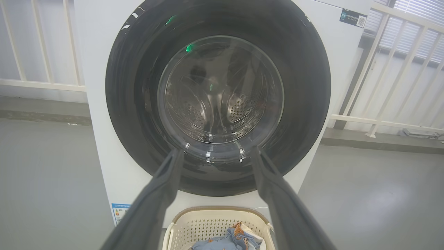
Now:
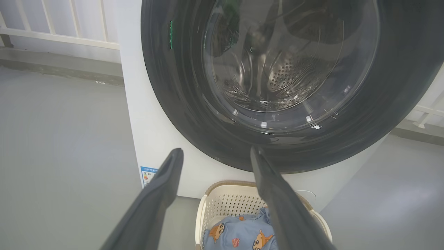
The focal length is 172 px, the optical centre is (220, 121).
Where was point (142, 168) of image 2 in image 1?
[113, 205]
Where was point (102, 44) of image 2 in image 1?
[74, 88]
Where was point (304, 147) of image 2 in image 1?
[251, 168]
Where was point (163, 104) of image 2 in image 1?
[128, 145]
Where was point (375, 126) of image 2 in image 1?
[299, 145]
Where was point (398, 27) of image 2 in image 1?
[294, 75]
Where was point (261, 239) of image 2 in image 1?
out of view
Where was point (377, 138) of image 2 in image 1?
[303, 154]
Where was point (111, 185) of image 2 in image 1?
[83, 226]
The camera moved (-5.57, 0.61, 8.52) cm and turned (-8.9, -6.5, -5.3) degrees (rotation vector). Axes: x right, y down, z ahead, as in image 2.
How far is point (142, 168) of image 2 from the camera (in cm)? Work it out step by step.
Match in image 1: (113, 205)
Lens distortion: small
Without the rotation = (113, 205) rotated by (8.9, 6.5, 5.3) degrees = (138, 162)
Parallax in y = 162 - 168 = -6 px, too small to triangulate
Depth by eye ≈ 46.6 cm
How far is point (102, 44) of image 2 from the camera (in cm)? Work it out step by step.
Match in image 1: (74, 88)
Lens distortion: small
Without the rotation = (74, 88) rotated by (8.9, 6.5, 5.3) degrees = (104, 51)
Parallax in y = 51 - 44 = 7 px, too small to triangulate
Depth by eye ≈ 103.3 cm
